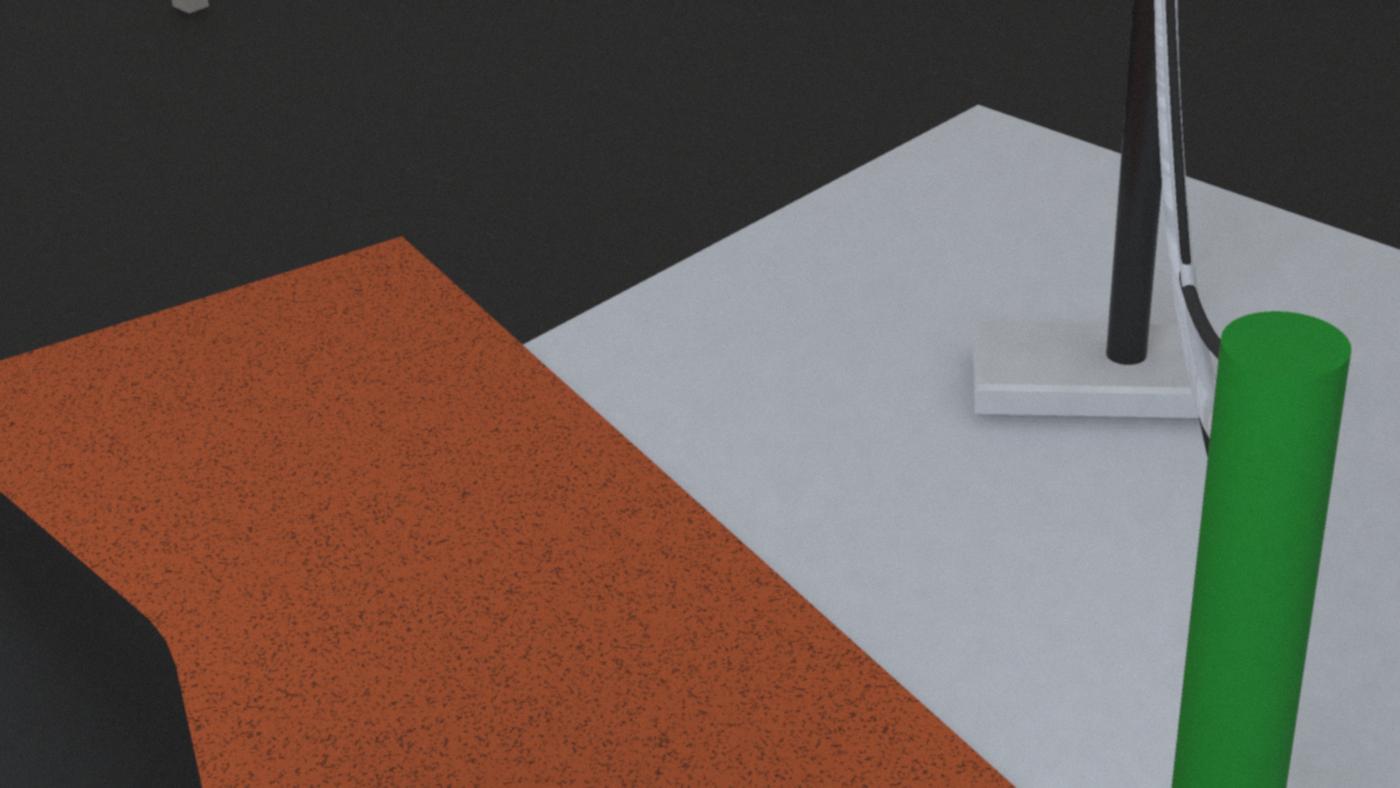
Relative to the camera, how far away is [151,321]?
0.957 metres

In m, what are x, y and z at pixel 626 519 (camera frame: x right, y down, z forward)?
(-0.028, 0.048, 0.817)

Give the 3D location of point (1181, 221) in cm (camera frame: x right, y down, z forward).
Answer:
(15.7, -5.6, 70.0)

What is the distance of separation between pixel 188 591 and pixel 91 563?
4.5 centimetres

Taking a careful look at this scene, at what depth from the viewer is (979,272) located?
3.183 ft

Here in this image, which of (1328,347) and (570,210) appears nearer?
(1328,347)

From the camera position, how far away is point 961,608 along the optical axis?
0.767 meters

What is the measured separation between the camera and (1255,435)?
50.4 centimetres

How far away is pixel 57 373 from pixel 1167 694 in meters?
0.488

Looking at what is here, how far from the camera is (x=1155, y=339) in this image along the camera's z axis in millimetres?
885

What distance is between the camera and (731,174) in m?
2.409

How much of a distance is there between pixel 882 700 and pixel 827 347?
0.760 ft

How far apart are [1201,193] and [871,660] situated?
0.385 meters

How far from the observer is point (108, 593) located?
0.381m

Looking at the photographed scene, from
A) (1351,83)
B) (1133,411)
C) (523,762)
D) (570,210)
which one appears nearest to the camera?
(523,762)

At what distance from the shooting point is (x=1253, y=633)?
534 mm

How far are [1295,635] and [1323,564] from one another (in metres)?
0.256

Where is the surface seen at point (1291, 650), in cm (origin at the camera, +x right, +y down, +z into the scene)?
(14.8, 6.4, 53.9)

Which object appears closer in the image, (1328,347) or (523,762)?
(1328,347)

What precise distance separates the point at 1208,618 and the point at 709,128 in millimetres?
2008

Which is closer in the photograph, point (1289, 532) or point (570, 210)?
point (1289, 532)

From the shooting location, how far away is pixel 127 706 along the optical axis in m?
0.365

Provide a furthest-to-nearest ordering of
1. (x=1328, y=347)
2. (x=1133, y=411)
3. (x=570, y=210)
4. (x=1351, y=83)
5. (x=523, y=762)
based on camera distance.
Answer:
(x=1351, y=83)
(x=570, y=210)
(x=1133, y=411)
(x=523, y=762)
(x=1328, y=347)
